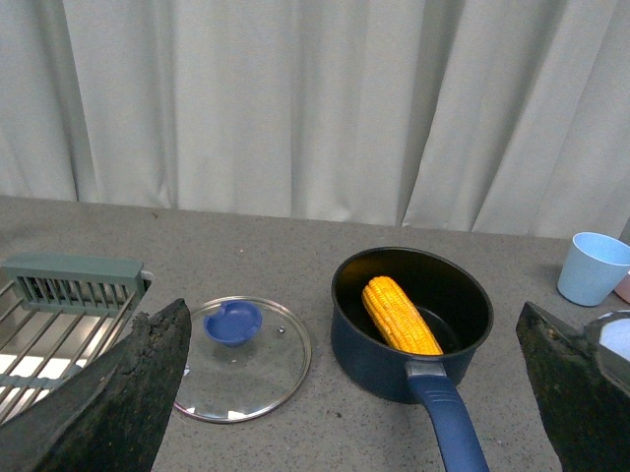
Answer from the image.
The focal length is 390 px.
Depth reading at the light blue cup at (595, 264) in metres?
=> About 0.510 m.
